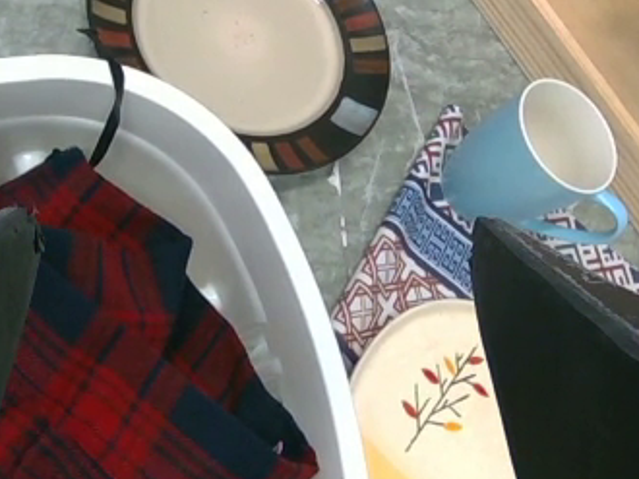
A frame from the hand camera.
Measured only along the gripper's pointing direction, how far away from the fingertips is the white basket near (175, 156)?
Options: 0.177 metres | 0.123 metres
0.123 metres
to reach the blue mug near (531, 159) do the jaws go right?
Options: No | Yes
Yes
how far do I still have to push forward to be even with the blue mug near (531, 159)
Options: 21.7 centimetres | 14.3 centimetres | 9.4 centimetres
21.7 centimetres
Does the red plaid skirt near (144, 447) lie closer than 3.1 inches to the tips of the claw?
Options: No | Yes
No
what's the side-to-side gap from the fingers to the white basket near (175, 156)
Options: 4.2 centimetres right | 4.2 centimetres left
4.2 centimetres left
